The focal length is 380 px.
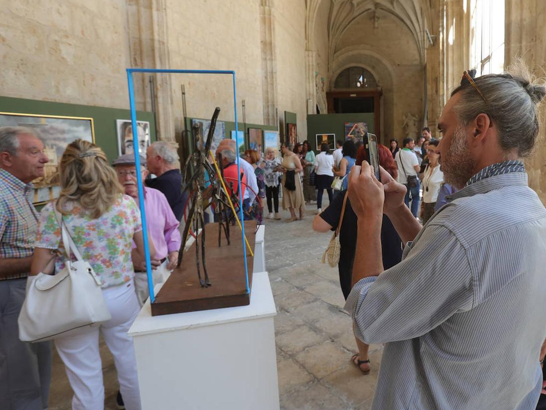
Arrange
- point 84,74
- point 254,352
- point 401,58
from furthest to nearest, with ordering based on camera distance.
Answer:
1. point 401,58
2. point 84,74
3. point 254,352

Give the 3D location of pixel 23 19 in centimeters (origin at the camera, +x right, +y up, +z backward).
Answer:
(-261, 193, -391)

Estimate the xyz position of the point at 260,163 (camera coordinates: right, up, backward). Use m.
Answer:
(-0.28, 0.94, -8.67)

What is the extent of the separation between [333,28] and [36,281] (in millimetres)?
25821

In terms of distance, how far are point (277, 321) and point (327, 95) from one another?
2361 cm

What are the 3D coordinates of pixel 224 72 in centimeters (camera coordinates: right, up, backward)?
(-24, 65, -186)

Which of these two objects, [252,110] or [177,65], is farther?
[252,110]

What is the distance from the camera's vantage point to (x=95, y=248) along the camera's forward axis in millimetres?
2021

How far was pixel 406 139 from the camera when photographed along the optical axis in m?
8.31

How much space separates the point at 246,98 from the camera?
10501mm

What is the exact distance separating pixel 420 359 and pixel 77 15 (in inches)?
213

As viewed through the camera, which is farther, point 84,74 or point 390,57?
point 390,57

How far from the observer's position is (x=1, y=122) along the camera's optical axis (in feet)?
11.3

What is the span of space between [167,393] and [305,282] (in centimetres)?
321

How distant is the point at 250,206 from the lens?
546 centimetres

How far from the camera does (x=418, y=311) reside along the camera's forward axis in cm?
92

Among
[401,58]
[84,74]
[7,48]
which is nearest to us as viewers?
[7,48]

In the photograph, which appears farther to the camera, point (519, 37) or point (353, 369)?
point (519, 37)

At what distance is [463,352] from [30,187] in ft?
7.92

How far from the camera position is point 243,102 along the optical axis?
9882 millimetres

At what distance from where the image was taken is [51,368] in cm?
271

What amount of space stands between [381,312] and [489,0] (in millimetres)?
11364

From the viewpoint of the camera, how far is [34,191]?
12.5 feet
